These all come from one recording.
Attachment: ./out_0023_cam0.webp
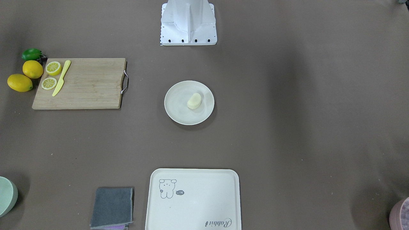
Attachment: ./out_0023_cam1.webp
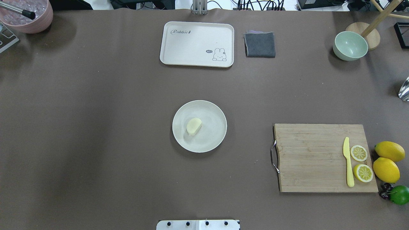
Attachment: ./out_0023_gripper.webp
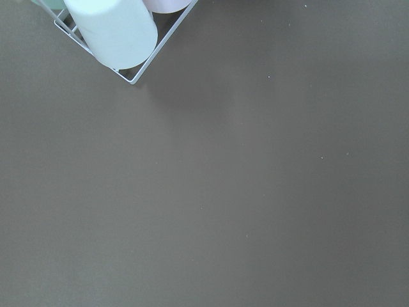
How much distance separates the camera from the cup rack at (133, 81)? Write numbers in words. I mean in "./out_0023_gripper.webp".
sixteen inches
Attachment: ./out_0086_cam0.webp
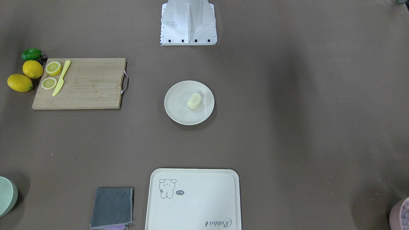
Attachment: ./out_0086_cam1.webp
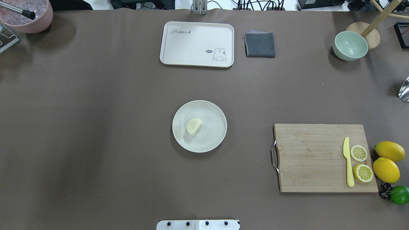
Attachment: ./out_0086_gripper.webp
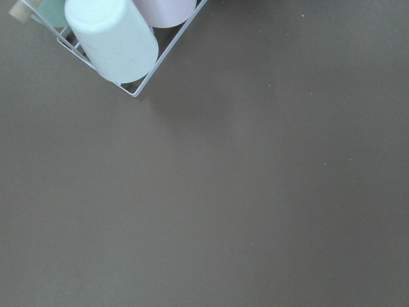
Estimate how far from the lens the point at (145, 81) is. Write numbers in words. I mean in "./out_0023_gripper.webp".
sixteen inches
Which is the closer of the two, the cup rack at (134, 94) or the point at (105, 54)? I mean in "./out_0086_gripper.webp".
the point at (105, 54)
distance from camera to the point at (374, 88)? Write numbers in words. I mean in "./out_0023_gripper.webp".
sixteen inches
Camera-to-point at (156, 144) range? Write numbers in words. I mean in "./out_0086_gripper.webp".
sixteen inches
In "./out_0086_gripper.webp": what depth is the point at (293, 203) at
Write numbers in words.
sixteen inches
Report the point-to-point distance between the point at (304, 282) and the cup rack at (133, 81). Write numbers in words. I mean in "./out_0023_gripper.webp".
fourteen inches
